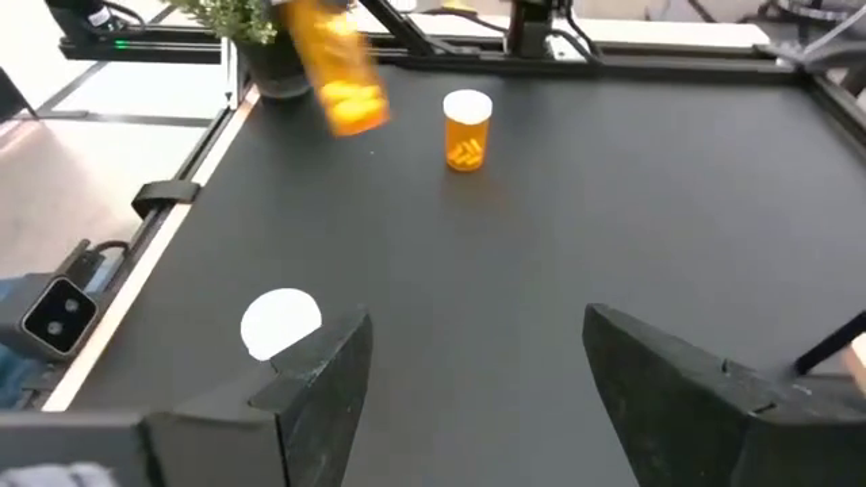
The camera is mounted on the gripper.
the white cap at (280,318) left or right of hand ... Left.
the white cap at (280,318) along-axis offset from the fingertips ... 131 mm.
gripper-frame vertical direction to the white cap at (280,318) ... Down.
